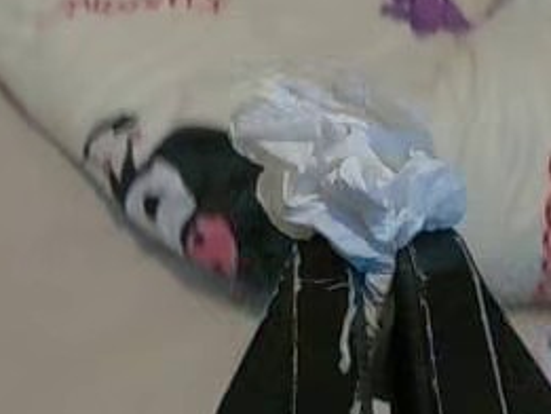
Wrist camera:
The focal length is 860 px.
**Say which is more distant from the camera: pixel column 182, row 231 or the crumpled white tissue near column 345, row 172.**
Pixel column 182, row 231

**Of pixel column 20, row 28 and pixel column 484, row 146, which has the smaller depth?**
Pixel column 484, row 146

**Measure how much further back pixel column 309, row 108 is relative to pixel column 345, row 368. A rough figure will do.**
3 cm

**How far into the scene is pixel column 412, row 163, counting from the camera? A rough figure will do.**
10 cm

**At what distance from the camera does pixel column 60, row 22 appear? A rough figure will do.**
65 cm

**Determine the distance from pixel column 60, row 22 to pixel column 412, row 163. A rough figure will do.**
60 cm

